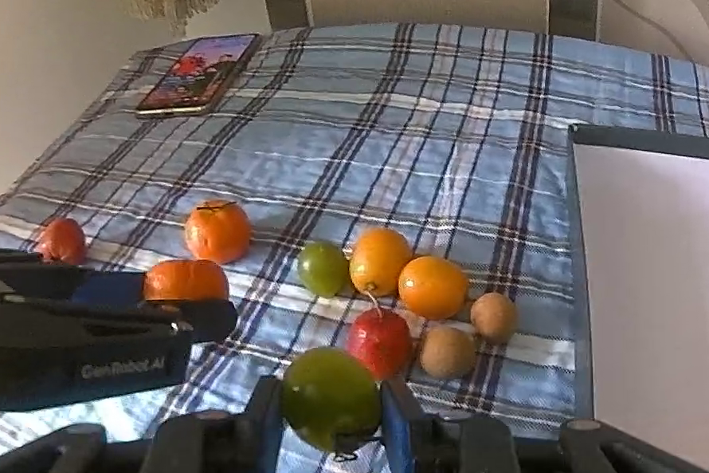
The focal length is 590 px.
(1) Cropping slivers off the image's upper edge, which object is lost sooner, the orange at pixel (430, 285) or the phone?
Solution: the phone
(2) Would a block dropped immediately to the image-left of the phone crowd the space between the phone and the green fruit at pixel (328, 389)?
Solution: no
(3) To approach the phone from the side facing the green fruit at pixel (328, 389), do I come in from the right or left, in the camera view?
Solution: right
